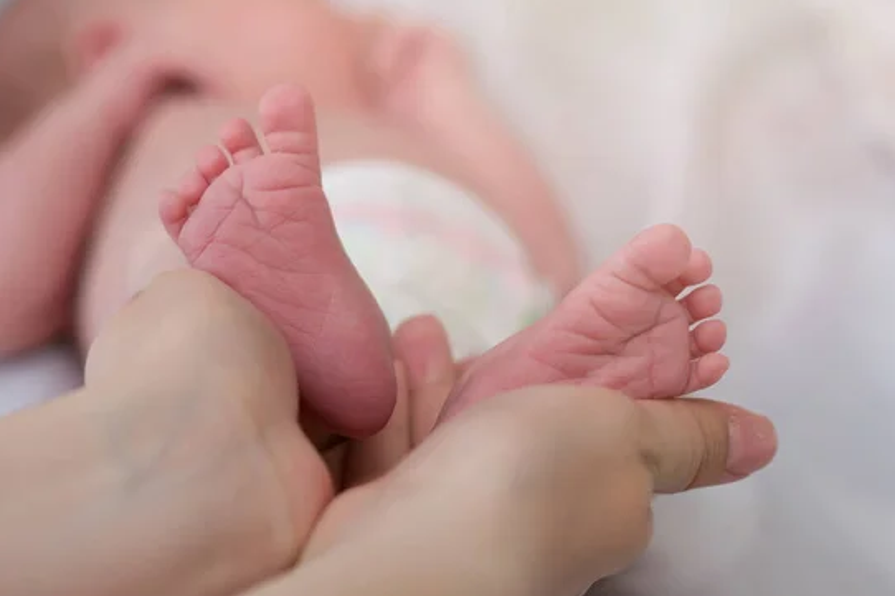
the white diaper located at (x=435, y=253) camera range (millimetres): 457
